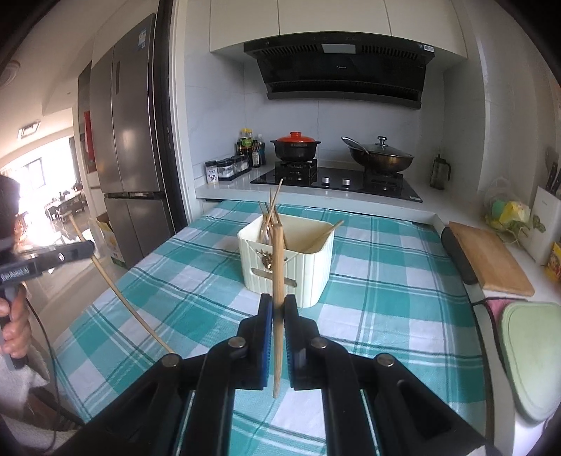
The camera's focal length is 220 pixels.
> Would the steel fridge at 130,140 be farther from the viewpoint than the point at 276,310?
yes
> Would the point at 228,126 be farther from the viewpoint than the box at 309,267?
yes
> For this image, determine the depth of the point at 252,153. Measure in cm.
124.6 cm
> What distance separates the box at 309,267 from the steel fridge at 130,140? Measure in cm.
117.6 cm
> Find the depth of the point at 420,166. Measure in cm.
102.2 cm
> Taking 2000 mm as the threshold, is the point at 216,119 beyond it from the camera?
no
